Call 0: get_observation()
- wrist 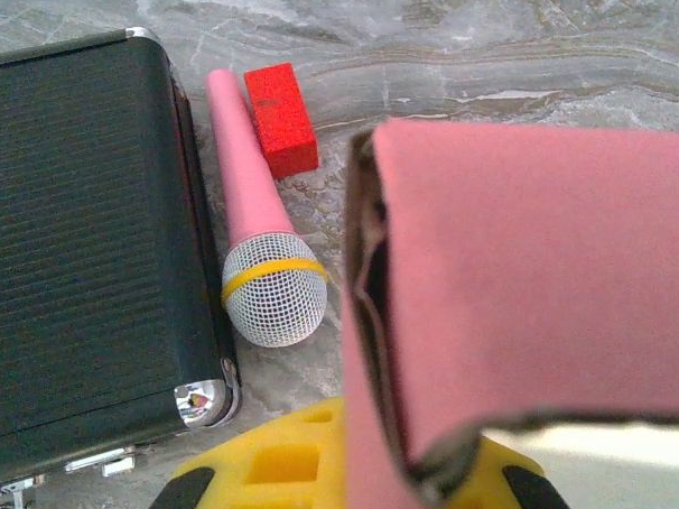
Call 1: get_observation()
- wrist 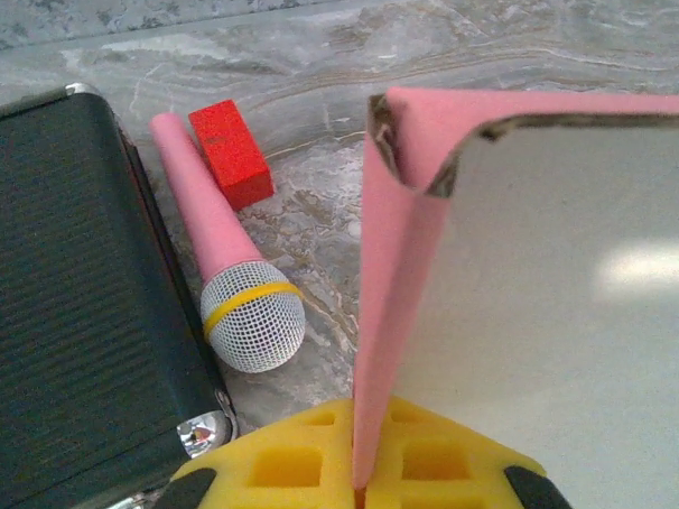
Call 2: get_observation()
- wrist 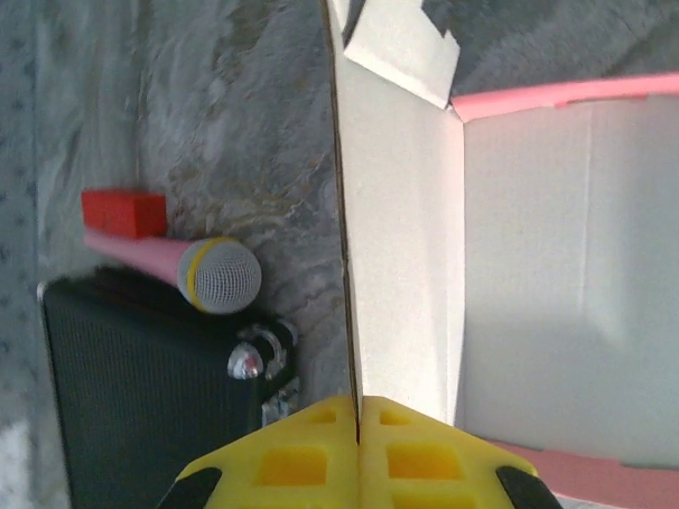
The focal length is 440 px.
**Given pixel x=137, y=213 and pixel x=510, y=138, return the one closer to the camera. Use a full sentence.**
From the camera's viewpoint, the closer of pixel x=137, y=213 and pixel x=510, y=138 is pixel x=510, y=138.

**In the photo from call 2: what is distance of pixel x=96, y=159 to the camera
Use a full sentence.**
From the look of it, pixel x=96, y=159 is 37.2 centimetres from the camera.

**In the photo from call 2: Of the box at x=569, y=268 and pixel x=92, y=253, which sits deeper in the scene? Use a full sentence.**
In terms of distance to the camera, between the box at x=569, y=268 and pixel x=92, y=253 the larger belongs to pixel x=92, y=253.

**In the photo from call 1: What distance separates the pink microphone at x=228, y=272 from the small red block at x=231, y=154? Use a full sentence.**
The pink microphone at x=228, y=272 and the small red block at x=231, y=154 are 8.3 centimetres apart.

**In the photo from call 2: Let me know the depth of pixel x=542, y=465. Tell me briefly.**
Along the camera's viewing axis, pixel x=542, y=465 is 23.8 centimetres out.

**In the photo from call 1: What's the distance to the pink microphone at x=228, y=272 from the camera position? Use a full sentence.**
From the lens, the pink microphone at x=228, y=272 is about 21.7 centimetres away.

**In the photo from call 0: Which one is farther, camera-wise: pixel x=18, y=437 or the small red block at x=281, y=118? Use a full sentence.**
In terms of distance to the camera, between pixel x=18, y=437 and the small red block at x=281, y=118 the larger belongs to the small red block at x=281, y=118.

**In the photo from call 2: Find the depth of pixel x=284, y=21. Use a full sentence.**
Relative to the camera, pixel x=284, y=21 sits at a depth of 26.6 centimetres.

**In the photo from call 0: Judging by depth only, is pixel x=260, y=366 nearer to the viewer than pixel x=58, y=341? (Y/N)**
N

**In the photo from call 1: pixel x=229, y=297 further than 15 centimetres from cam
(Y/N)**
Y

